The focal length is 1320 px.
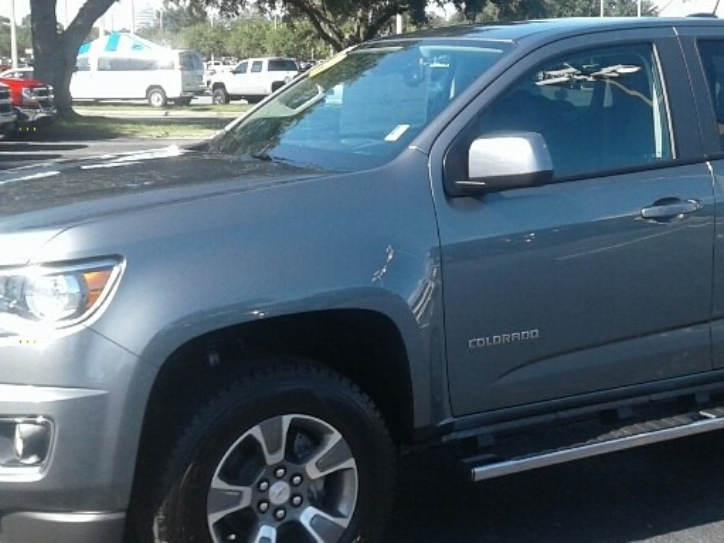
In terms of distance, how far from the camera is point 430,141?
177 inches

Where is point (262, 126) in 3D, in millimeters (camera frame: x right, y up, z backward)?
(-406, 595, -5436)

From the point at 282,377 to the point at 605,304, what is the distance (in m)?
1.24

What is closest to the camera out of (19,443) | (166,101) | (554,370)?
(19,443)

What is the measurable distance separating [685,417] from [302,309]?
1.64m

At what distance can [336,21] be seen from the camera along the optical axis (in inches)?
1359

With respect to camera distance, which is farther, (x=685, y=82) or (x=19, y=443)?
(x=685, y=82)

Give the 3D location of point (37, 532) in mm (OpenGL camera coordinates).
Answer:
(-934, -750, -3967)

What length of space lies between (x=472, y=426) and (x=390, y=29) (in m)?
34.9

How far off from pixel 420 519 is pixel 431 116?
1.61 meters

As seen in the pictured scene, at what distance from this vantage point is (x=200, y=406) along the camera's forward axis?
161 inches

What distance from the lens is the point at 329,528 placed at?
4289 mm

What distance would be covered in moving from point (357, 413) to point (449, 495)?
135 centimetres

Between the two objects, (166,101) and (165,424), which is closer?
(165,424)

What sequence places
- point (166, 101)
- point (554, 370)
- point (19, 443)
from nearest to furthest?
1. point (19, 443)
2. point (554, 370)
3. point (166, 101)

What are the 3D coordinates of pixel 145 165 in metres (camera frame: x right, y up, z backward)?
(-0.80, 0.40, -4.97)

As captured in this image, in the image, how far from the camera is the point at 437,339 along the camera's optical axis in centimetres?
437

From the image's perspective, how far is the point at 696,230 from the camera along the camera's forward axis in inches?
191

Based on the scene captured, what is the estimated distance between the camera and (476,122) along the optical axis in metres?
4.58

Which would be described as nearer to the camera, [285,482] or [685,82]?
[285,482]

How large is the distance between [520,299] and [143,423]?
133 centimetres

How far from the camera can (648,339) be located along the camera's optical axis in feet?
15.8

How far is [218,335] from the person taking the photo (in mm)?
4093
